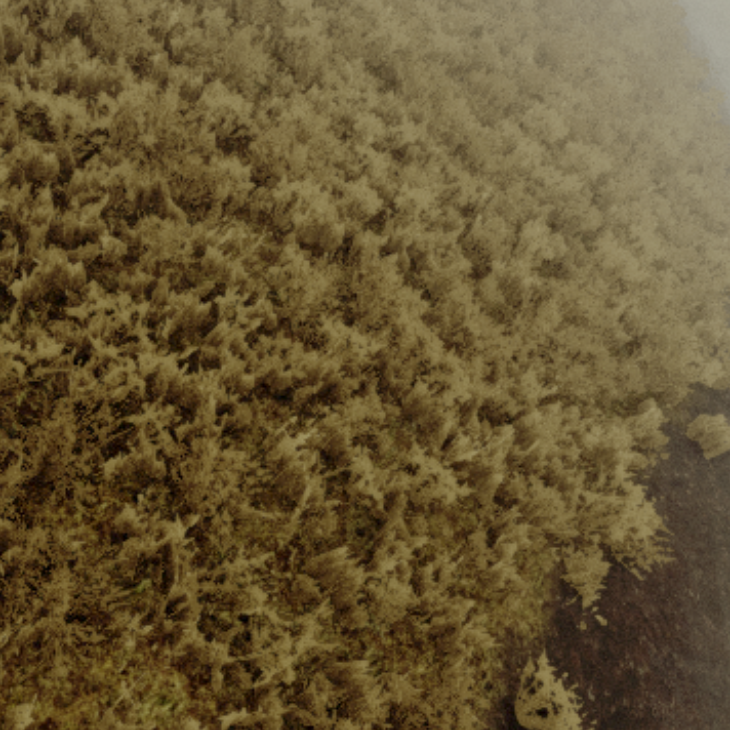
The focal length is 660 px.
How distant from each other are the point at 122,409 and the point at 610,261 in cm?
572

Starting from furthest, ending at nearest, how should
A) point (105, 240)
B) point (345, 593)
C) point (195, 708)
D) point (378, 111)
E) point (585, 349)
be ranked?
point (378, 111), point (585, 349), point (105, 240), point (345, 593), point (195, 708)

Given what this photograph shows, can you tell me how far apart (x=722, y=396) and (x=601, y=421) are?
257 centimetres

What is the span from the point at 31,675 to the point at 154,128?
3851mm

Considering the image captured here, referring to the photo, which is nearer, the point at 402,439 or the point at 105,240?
the point at 105,240

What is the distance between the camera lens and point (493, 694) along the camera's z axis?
484cm

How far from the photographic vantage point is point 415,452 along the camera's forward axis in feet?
16.5

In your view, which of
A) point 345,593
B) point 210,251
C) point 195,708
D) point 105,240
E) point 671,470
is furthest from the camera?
point 671,470

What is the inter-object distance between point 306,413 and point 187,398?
96cm

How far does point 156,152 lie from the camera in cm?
555

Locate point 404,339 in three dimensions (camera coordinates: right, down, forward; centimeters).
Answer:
(33, -24, 527)

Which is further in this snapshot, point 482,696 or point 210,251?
point 210,251

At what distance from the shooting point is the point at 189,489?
436cm

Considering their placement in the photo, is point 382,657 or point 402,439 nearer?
point 382,657

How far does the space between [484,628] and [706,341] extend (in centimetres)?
599

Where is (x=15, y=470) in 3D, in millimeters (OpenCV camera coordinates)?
(-1897, 542, 3758)

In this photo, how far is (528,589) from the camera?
5.41 m

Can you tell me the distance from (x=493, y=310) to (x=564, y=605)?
288cm

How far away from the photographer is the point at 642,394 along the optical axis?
24.7ft

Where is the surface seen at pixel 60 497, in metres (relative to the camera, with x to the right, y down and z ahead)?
(-1.79, 0.75, 4.10)

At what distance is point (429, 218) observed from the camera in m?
7.00

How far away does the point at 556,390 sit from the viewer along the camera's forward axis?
6.77 meters

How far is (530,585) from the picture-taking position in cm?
504
